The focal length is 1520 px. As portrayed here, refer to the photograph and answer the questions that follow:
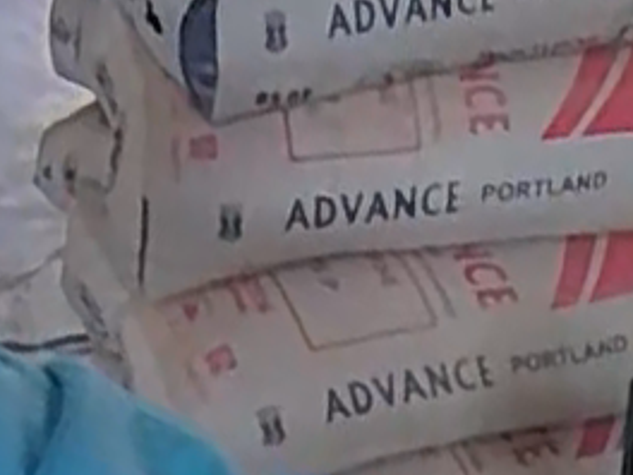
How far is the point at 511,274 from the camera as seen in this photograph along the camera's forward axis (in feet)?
3.729

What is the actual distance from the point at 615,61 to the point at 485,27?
12.6 cm

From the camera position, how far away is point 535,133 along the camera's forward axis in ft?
3.665

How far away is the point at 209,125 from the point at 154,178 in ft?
0.213

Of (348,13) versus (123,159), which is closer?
(348,13)

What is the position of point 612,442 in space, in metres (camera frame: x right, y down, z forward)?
(0.231, 0.161, 1.180)

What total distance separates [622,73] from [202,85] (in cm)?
33.6

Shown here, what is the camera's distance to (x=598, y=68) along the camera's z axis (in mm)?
1149

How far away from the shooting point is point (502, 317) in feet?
3.647

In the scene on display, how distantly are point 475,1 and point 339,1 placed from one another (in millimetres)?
102

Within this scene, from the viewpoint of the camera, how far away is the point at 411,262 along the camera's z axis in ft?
3.669

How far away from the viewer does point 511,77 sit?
111.0 cm

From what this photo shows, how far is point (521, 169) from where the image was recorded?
3.657 feet

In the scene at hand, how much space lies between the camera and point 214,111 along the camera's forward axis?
1.061m

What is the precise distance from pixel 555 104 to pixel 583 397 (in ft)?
0.719

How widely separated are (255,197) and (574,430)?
1.052 feet

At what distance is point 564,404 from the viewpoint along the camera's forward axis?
3.709 ft

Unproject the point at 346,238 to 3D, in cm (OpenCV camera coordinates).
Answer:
(2.2, 0.1, 109.8)

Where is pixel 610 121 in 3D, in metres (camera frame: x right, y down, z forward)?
(0.232, -0.092, 1.188)
